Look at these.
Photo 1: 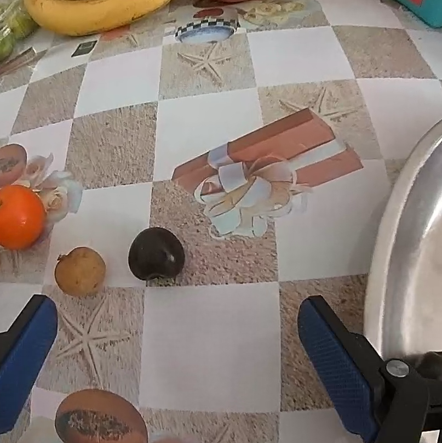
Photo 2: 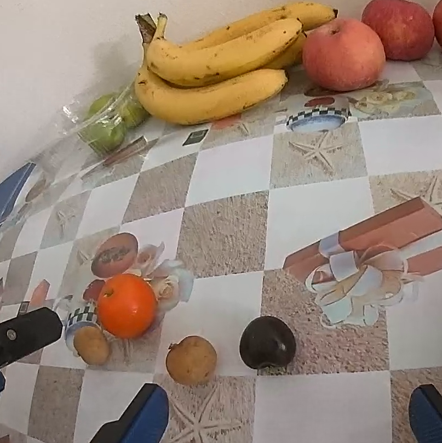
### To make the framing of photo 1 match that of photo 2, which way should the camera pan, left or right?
left

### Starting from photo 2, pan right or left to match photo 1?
right

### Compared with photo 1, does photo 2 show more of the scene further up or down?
up

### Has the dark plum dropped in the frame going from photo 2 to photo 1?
no

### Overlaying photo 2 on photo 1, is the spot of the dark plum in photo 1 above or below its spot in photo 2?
above

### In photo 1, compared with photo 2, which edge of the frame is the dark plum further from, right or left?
right

